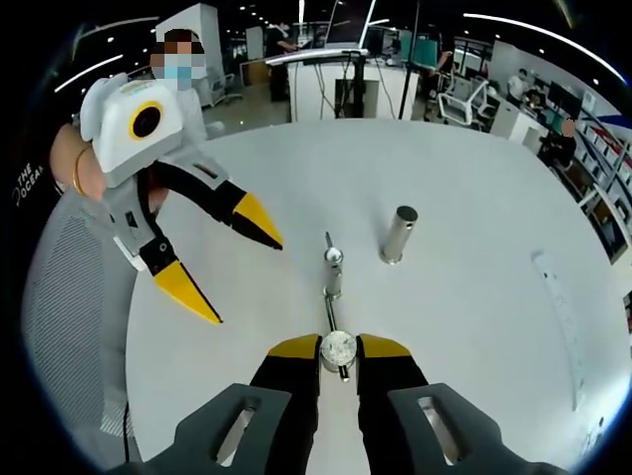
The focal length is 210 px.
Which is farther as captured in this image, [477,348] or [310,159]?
[310,159]

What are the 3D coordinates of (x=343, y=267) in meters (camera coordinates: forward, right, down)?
(0.208, 0.027, 0.030)

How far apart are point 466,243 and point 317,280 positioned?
0.621ft

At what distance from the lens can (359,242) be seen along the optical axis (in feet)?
0.741

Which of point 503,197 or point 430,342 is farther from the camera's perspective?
point 503,197

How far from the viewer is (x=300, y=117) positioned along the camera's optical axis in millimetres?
1767

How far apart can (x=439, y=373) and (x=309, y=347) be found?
0.135 metres

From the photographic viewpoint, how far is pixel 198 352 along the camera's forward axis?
0.156 metres

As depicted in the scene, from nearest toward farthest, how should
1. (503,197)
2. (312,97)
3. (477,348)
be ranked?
1. (477,348)
2. (503,197)
3. (312,97)

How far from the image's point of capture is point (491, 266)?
19.3 centimetres

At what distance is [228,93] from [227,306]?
4.405m

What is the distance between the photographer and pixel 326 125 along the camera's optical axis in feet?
1.386

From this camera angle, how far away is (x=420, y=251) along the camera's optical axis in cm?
21.4

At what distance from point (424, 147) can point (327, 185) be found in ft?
0.801

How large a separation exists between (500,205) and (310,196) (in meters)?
0.328

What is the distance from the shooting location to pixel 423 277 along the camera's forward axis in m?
0.195

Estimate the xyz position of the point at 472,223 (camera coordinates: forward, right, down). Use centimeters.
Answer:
(23.7, 21.7, -2.1)

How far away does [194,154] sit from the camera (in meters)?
0.148

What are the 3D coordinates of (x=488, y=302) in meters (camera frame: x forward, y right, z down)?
(0.167, 0.189, 0.072)

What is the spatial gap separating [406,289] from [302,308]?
101 millimetres

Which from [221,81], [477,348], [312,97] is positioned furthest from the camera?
[221,81]

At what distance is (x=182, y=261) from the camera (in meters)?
0.220
